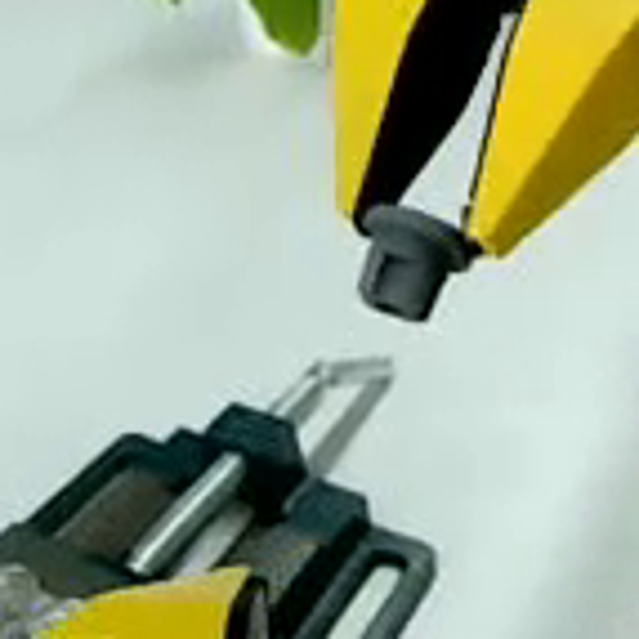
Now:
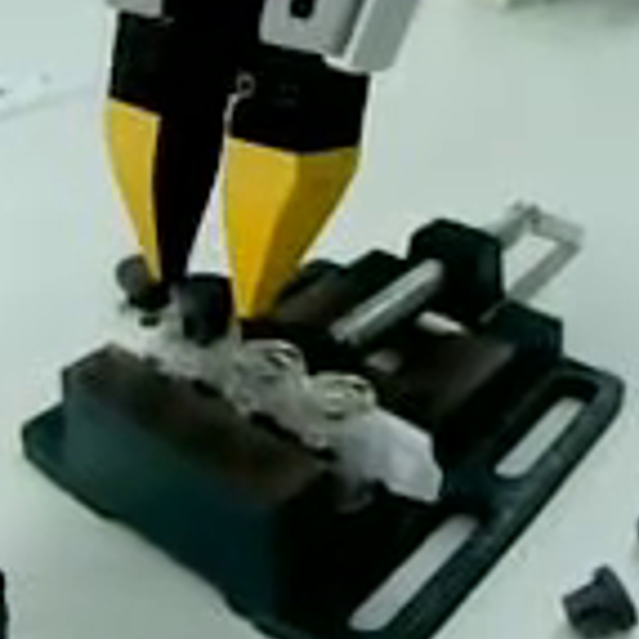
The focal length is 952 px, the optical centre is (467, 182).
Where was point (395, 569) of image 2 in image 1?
out of view
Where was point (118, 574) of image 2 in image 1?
out of view
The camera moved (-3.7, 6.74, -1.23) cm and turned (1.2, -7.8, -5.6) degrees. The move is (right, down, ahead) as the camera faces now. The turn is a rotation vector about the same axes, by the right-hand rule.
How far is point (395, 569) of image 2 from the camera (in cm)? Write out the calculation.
Same point in image 1: out of view, so can't triangulate
Depth by eye: about 24.2 cm
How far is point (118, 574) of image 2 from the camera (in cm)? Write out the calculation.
Same point in image 1: out of view, so can't triangulate
Depth by eye: about 23.0 cm
